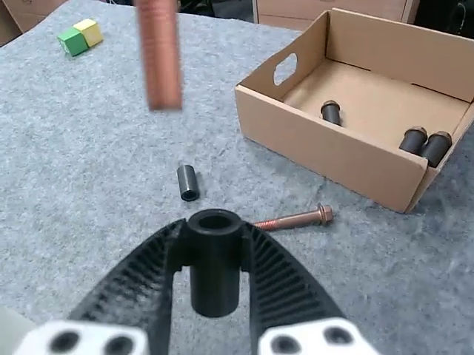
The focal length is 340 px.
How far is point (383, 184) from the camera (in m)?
0.26
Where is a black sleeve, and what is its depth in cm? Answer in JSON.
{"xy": [215, 265], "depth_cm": 12.1}
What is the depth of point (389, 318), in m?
0.23
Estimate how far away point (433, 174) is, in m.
0.23
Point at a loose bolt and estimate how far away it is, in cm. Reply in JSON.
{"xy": [293, 218], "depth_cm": 28.2}
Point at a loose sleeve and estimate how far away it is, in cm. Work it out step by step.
Pixel: (188, 182)
Edge pixels: (185, 165), (191, 201)
Apparent size = √((191 − 185)² + (201 − 165)²) = 36 px
Actual size ≈ 3.6 cm
Depth = focal length × actual size / apparent size = 340 × 3.6 / 36 = 34.0 cm
